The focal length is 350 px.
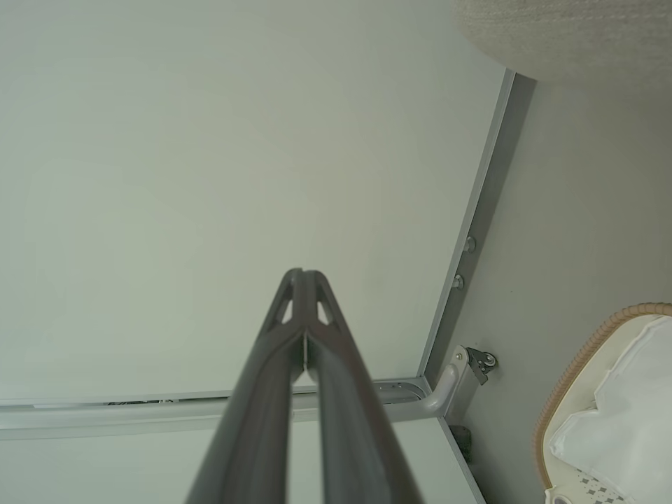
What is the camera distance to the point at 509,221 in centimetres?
72.7

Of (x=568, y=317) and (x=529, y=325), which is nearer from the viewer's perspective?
(x=568, y=317)

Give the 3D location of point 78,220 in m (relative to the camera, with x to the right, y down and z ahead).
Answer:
(-0.467, -0.057, 0.565)

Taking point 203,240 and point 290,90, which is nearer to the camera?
point 290,90

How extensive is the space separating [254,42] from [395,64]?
0.757ft

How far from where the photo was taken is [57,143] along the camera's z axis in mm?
498

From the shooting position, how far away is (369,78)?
574mm

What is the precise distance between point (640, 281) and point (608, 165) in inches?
6.59

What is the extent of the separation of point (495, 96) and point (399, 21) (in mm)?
218

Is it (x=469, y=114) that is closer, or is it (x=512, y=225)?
(x=469, y=114)

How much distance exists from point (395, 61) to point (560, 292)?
471 millimetres

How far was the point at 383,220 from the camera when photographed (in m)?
0.713

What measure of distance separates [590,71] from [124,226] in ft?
2.181

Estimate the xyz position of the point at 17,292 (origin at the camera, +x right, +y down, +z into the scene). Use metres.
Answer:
(-0.634, 0.083, 0.599)

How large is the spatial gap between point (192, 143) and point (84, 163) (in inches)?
7.32

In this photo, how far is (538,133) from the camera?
25.45 inches

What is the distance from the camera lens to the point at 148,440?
2.239 ft

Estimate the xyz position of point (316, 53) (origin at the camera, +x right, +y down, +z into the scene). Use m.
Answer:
(-0.031, -0.315, 0.539)

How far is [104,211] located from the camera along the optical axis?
57.0 cm

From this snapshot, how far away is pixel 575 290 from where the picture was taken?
0.584m

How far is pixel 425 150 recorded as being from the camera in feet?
2.151
